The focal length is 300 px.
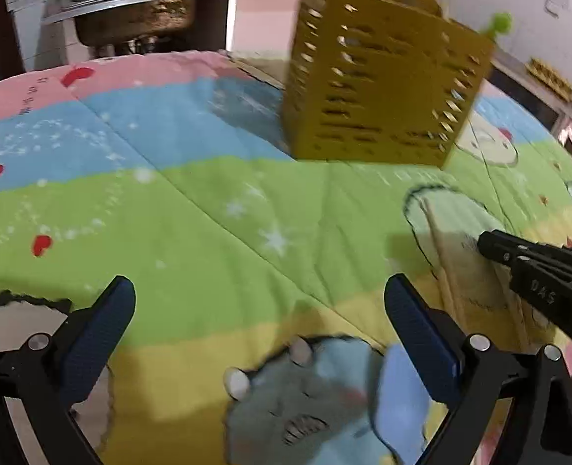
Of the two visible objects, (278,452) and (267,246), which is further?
(267,246)

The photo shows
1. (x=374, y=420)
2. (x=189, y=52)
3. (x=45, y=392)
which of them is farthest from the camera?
(x=189, y=52)

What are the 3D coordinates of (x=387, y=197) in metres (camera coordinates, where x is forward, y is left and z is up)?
(0.211, -0.073, 0.024)

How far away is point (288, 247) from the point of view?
0.566 ft

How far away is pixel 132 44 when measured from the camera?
0.976 metres

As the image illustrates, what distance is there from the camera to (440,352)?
74 millimetres

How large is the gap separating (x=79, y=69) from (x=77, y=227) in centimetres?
23.7

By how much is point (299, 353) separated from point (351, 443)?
2.08 inches

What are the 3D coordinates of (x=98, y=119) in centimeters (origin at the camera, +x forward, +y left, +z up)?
(20.7, 15.5, 9.0)

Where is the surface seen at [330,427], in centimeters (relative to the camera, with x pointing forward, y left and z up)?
(11.8, -2.2, -8.9)

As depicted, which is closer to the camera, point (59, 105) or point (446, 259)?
point (446, 259)

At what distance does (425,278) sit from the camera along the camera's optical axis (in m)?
0.175

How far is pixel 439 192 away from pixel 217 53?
28.5 cm

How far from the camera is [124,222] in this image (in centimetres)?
16.0

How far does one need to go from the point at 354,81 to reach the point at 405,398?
0.190 meters

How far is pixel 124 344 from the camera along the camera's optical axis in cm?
12.3

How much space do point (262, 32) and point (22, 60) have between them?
43.63 inches

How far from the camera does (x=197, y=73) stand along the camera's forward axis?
270 millimetres

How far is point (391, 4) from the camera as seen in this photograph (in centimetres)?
13.9

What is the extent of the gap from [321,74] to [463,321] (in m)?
0.178

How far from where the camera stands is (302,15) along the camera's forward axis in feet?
0.586

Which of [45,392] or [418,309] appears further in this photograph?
[418,309]

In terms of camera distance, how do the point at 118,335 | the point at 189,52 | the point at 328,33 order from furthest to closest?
the point at 189,52, the point at 328,33, the point at 118,335
